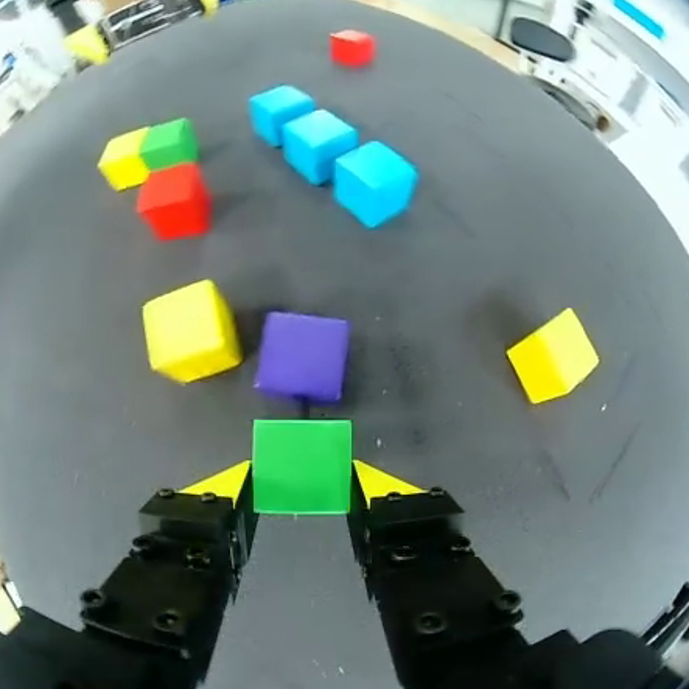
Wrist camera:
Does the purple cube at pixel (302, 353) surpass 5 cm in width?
No

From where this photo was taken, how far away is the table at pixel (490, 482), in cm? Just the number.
12.7

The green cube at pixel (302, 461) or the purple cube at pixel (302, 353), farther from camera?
purple cube

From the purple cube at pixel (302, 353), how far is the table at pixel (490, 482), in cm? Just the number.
10.6

